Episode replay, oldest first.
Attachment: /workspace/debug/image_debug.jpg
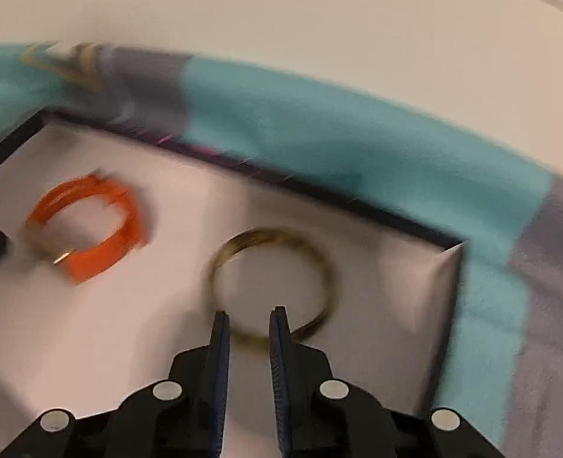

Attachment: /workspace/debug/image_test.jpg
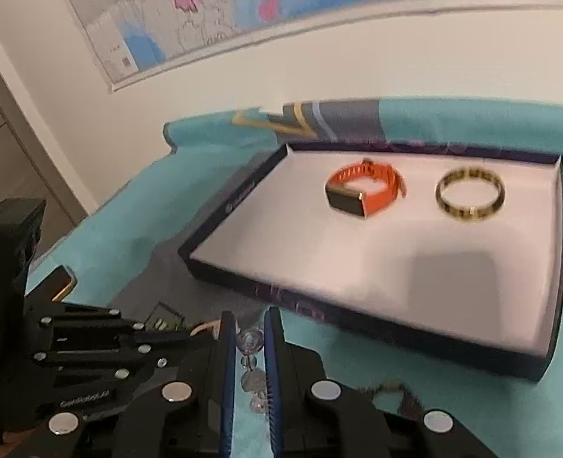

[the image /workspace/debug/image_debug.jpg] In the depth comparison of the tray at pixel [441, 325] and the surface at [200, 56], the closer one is the tray at pixel [441, 325].
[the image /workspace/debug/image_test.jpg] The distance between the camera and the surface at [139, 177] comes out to 60.0cm.
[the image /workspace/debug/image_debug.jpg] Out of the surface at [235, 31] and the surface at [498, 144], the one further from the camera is the surface at [235, 31].
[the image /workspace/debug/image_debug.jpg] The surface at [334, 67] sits 21.1cm from the camera.
